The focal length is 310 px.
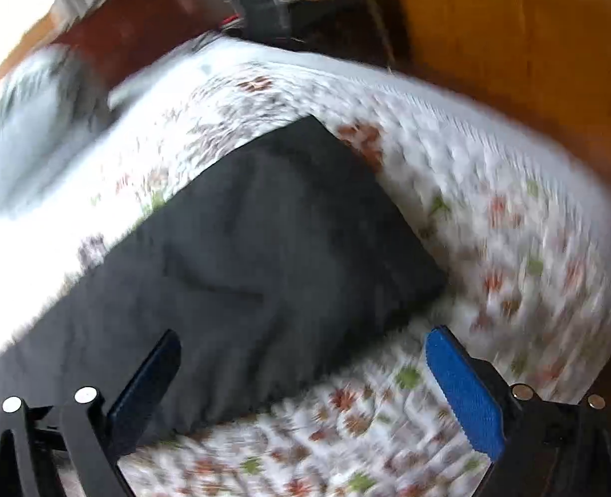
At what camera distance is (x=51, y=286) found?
0.409 m

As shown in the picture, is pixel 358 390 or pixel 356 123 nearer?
pixel 358 390

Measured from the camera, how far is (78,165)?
789 mm

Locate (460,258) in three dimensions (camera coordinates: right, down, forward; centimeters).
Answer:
(9.3, 0.7, 16.7)

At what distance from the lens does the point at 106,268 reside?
28.1 cm

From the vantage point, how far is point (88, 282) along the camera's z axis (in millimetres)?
286

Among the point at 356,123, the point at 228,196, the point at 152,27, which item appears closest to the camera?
the point at 228,196

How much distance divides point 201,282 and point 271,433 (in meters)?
0.120

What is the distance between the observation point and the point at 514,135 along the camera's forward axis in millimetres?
205

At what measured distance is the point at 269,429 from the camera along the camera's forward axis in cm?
16.5

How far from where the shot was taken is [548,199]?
0.160m

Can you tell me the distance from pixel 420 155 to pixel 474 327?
0.143m

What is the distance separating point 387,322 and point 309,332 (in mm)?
44

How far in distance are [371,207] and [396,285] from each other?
56 millimetres

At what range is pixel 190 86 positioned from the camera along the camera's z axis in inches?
27.15

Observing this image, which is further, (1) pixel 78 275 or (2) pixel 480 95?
(2) pixel 480 95

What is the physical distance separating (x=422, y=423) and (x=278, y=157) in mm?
213

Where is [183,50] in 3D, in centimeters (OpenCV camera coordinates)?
(-61.8, -99.7, 122.7)

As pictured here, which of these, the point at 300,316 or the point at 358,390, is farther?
the point at 300,316

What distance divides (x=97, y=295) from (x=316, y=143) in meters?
0.269

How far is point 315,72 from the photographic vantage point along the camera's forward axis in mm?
416

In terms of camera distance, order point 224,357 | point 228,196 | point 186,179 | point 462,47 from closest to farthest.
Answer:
point 224,357
point 228,196
point 186,179
point 462,47

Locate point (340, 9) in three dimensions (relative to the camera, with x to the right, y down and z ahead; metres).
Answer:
(0.145, -0.978, 0.975)
